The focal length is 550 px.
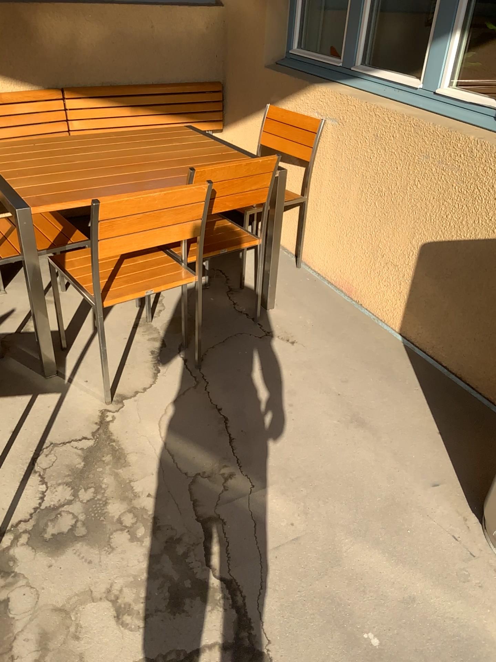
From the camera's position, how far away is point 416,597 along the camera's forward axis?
1.59 meters

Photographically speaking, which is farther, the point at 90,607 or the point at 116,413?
the point at 116,413

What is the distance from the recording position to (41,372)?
7.71 feet

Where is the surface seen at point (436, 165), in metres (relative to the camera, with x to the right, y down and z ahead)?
(0.79, -0.69, 2.33)

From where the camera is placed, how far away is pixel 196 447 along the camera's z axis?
2043 millimetres

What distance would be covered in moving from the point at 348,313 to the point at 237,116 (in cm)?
165

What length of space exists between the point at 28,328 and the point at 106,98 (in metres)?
1.69

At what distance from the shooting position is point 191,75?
146 inches

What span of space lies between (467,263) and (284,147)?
1364 millimetres

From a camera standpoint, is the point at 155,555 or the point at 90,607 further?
the point at 155,555

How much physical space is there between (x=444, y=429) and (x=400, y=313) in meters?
0.72

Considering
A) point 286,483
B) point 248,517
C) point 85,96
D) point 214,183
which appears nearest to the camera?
point 248,517

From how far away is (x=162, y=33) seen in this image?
352cm

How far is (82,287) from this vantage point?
2232mm

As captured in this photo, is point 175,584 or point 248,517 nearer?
point 175,584

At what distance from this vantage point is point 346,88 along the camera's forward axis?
9.14 ft

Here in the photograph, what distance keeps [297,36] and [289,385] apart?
214 cm

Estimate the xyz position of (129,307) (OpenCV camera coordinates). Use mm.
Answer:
(-613, -109, 2818)

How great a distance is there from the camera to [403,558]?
66.7 inches

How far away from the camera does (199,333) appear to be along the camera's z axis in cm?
268

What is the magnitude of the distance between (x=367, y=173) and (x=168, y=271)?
117 cm

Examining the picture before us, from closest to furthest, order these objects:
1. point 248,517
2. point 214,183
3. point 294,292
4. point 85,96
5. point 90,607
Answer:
point 90,607
point 248,517
point 214,183
point 294,292
point 85,96

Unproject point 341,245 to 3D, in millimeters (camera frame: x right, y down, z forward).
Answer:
(509, -462, 3055)
